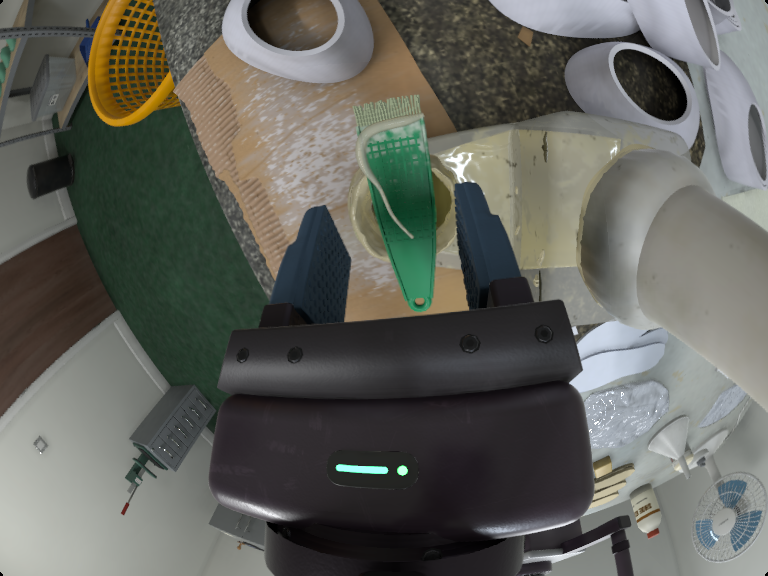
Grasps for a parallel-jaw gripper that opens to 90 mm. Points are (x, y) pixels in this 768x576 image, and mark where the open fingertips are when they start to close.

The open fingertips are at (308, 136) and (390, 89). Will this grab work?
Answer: No

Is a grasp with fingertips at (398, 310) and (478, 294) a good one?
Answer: No

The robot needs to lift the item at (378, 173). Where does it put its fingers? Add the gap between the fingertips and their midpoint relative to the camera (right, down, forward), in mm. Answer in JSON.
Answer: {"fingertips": [[369, 217], [452, 208]], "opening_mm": 58, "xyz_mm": [18, -51, 191]}

